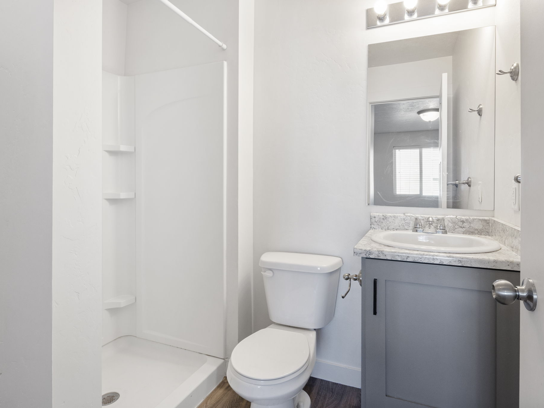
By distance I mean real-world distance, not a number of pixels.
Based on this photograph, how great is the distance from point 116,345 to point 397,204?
2124mm

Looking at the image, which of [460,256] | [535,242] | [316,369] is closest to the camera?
[535,242]

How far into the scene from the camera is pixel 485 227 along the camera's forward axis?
1590 millimetres

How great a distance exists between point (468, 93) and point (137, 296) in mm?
2445

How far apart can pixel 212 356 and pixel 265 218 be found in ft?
3.11

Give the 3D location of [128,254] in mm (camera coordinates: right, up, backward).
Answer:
(-1049, -366, -2330)

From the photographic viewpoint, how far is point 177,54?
218 cm

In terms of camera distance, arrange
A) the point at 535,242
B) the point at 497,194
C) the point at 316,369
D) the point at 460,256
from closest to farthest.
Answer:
1. the point at 535,242
2. the point at 460,256
3. the point at 497,194
4. the point at 316,369

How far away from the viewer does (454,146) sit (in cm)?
167

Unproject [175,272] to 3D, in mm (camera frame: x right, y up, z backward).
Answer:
(-657, -466, -2184)

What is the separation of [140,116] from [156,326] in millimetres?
1497

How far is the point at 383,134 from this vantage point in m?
1.80

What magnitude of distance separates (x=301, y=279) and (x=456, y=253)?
786 mm

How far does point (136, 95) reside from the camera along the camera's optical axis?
2295 millimetres

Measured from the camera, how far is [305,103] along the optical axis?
1962mm

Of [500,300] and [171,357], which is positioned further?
[171,357]

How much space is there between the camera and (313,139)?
1.95 meters

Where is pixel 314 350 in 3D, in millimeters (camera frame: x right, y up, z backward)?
(216, -743, -1610)

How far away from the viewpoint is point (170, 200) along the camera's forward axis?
2.19m

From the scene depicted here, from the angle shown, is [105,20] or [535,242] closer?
[535,242]

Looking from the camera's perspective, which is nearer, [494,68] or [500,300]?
[500,300]

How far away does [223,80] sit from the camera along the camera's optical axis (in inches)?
77.4

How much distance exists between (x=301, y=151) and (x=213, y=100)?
641mm
